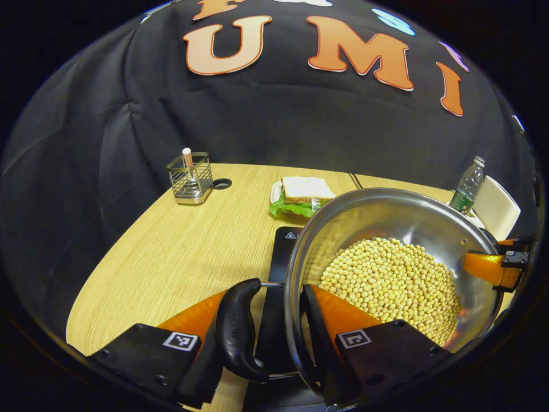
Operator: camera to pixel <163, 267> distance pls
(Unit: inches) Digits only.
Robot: 10
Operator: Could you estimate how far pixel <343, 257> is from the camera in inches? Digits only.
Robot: 7
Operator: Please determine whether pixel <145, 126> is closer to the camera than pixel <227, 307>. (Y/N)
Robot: N
